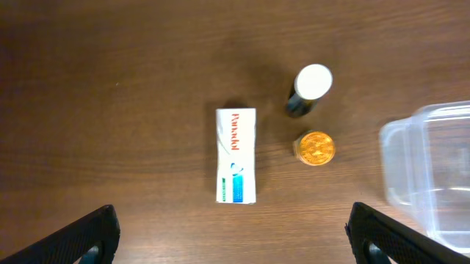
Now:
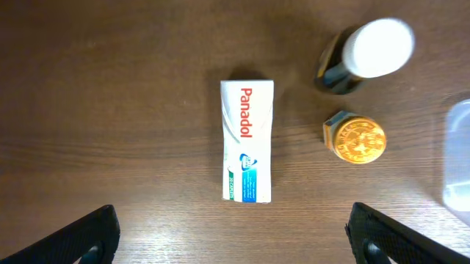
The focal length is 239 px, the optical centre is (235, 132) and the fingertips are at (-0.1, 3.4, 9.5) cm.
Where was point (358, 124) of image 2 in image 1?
[314, 136]
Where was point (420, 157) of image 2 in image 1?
[367, 165]
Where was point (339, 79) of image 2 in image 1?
[297, 105]
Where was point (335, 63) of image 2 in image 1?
[293, 93]
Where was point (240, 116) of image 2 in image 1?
[230, 134]
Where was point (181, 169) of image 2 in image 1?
[182, 181]
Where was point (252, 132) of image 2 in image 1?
[239, 146]
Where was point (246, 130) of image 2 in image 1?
[235, 144]
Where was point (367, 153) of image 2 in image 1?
[322, 157]
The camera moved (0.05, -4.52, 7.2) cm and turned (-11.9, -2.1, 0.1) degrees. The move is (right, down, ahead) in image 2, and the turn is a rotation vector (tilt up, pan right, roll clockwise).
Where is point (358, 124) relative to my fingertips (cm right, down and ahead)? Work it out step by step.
Same point in image 1: (314, 136)
Lens distortion: small
Corrected for the turn = (314, 136) rotated by (11.9, 2.1, -0.1) degrees = (325, 85)
Shift in y = 85 - 124 = -39 px
Pixels from centre = 85 - 132 = -47 px
Depth = (focal length * move down - pixels from centre * move ahead) / shift = (239 * (-4.52) - (-47) * 7.2) / (-39) = (-1080.28 - (-338.4)) / (-39) = -741.88 / (-39) = 19.0 cm
Right of the camera = (x - centre x) * depth / focal length = (358 - 235) * 19.0 / 239 = 9.8 cm
Down from the camera = (y - centre y) * depth / focal length = (124 - 132) * 19.0 / 239 = -0.6 cm
Offset = (right, down, depth) - fingertips = (9.8, -0.6, 19.0) - (-0.1, 3.4, 9.5) = (9.9, -4.0, 9.5) cm
Between the fingers? no
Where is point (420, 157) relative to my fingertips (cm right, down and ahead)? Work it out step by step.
Same point in image 1: (367, 165)
Lens distortion: small
Corrected for the turn = (367, 165) rotated by (11.9, 2.1, -0.1) degrees = (378, 115)
Shift in x = 378 - 420 = -42 px
Pixels from centre = 378 - 235 = 143 px
Depth = (focal length * move right - pixels from centre * move ahead) / shift = (239 * 0.05 - 143 * 7.2) / (-42) = (11.95 - 1029.6) / (-42) = -1017.65 / (-42) = 24.2 cm
Right of the camera: about 18.9 cm
Down from the camera: about 2.6 cm
Offset = (right, down, depth) - fingertips = (18.9, 2.6, 24.2) - (-0.1, 3.4, 9.5) = (19.0, -0.8, 14.7) cm
Between the fingers? no
